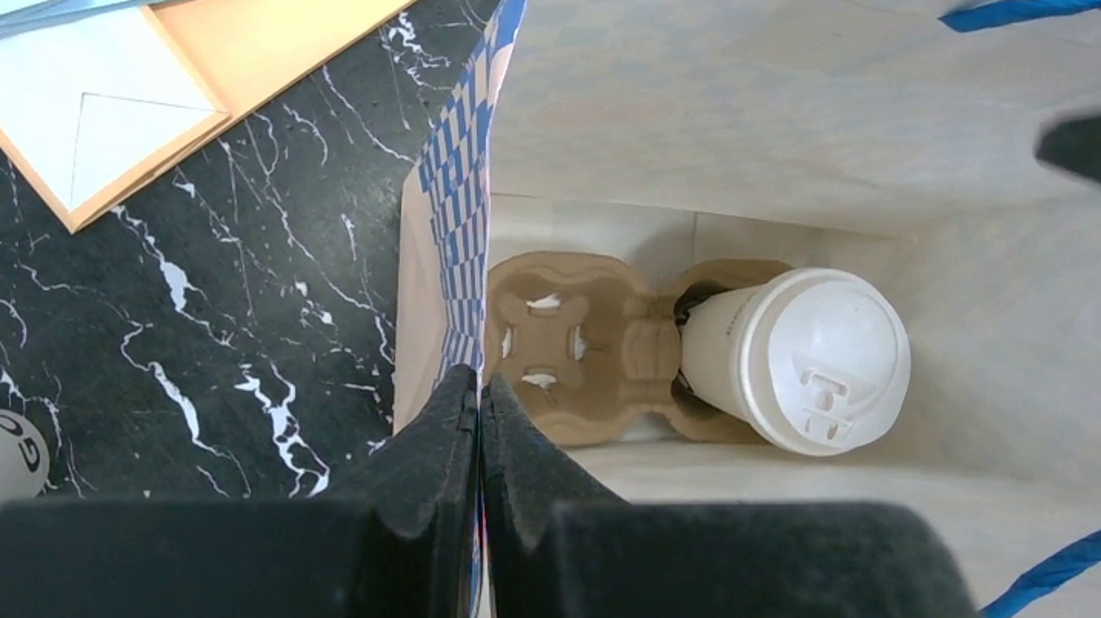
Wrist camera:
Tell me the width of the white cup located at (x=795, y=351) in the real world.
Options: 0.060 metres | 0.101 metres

0.101 metres

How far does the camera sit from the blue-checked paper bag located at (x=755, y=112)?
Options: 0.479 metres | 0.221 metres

0.221 metres

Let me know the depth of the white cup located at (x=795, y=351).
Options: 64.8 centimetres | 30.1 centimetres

30.1 centimetres

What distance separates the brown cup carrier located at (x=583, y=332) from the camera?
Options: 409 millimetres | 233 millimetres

409 millimetres

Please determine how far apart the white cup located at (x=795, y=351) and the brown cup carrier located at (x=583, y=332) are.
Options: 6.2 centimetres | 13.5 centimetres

13.5 centimetres

